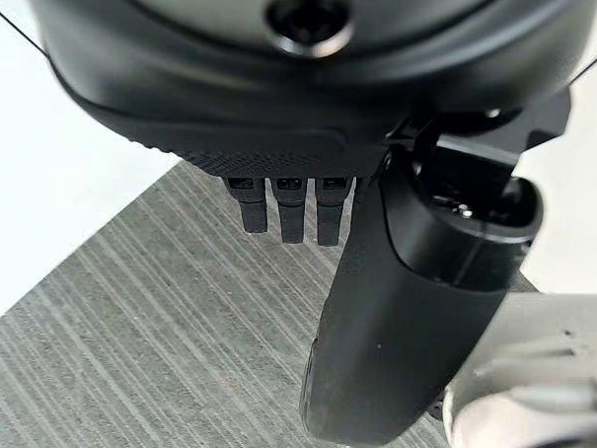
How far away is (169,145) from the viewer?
6.8 cm

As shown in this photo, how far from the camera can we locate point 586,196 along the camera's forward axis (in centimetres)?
33.0

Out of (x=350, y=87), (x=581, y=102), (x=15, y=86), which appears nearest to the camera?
(x=350, y=87)

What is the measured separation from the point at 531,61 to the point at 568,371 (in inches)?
3.12

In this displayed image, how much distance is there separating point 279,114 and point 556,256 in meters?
0.559

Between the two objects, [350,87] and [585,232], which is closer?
[350,87]

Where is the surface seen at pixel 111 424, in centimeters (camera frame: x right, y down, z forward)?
(-34.5, 37.1, 55.2)

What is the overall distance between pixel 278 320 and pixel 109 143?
413 millimetres

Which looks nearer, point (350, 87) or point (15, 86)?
point (350, 87)

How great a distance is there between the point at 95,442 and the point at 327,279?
1.707 feet

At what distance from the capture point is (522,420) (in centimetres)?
7.1

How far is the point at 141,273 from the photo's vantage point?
602 mm

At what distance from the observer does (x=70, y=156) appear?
18.42 inches

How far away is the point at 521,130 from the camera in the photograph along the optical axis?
0.052 metres

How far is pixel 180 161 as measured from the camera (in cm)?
63.2

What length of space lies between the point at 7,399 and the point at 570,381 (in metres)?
0.847

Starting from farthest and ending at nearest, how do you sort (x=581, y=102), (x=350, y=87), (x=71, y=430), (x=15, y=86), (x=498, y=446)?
(x=71, y=430) → (x=15, y=86) → (x=581, y=102) → (x=498, y=446) → (x=350, y=87)

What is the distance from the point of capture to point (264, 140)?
6.3 cm

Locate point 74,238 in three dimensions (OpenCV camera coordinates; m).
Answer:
(-0.439, 0.030, 0.615)

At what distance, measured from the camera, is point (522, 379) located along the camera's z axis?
7.6 centimetres

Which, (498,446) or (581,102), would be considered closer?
(498,446)

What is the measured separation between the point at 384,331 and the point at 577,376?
0.181ft

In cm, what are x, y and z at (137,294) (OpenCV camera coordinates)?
(-31.1, 13.8, 59.5)
